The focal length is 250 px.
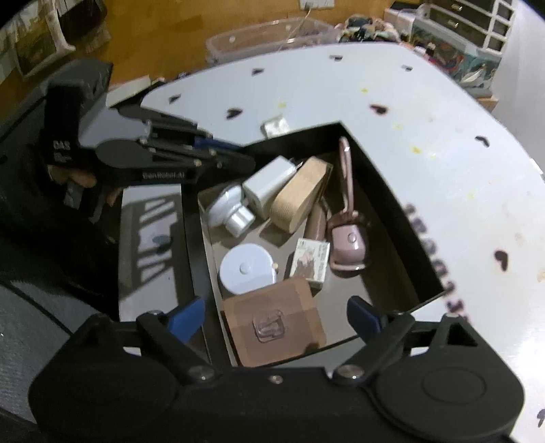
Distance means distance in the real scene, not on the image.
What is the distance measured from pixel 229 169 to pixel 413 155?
252 millimetres

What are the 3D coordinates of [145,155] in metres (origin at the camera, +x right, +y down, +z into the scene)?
(-0.103, -0.063, 0.171)

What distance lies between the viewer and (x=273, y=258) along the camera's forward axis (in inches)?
10.18

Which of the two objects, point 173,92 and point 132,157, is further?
point 173,92

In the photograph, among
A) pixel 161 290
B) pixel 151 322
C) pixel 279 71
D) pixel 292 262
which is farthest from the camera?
pixel 279 71

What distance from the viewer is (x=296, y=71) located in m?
0.439

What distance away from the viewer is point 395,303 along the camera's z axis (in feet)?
0.716

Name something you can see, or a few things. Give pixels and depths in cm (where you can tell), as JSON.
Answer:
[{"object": "clear hook", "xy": [273, 324]}, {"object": "small printed carton", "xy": [310, 261], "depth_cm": 22.9}, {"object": "white charger", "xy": [269, 186], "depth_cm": 24.3}, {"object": "white round puck", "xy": [246, 269], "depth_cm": 23.4}, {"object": "tan block", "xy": [300, 196], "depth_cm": 24.1}, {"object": "black box", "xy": [392, 201], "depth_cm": 20.1}]

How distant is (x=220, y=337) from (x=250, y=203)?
0.454 feet

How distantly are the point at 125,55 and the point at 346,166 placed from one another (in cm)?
117.9

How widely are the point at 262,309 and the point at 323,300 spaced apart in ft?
0.207

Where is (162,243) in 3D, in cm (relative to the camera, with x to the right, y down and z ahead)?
(-13.9, 0.9, 28.3)

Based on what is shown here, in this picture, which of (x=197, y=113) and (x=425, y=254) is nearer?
(x=425, y=254)

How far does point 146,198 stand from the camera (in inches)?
12.63

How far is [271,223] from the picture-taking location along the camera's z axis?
0.908 ft

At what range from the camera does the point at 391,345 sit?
0.067 metres

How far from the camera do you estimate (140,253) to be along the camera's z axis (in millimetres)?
281

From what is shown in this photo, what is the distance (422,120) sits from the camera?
33.9 centimetres
